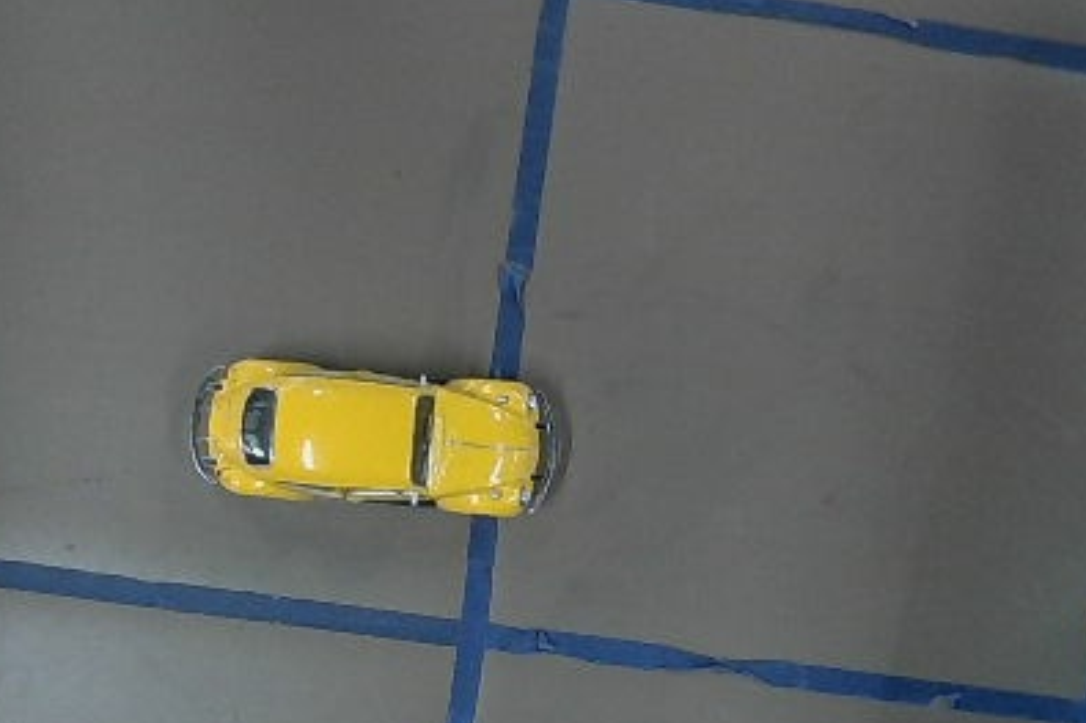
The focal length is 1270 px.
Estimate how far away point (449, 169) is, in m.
0.457
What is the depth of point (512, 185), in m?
0.459
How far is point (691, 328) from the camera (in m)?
0.466
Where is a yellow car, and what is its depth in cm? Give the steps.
Position in the image: (279, 427)
Edge pixels: (370, 501), (381, 375)
Size in pixels = √((381 - 370)² + (501 - 375)²) = 126 px
Physical size ≈ 4.3 cm
Distance from the camera = focal length · physical size / size in pixels = 1270 · 4.3 / 126 = 43.3 cm
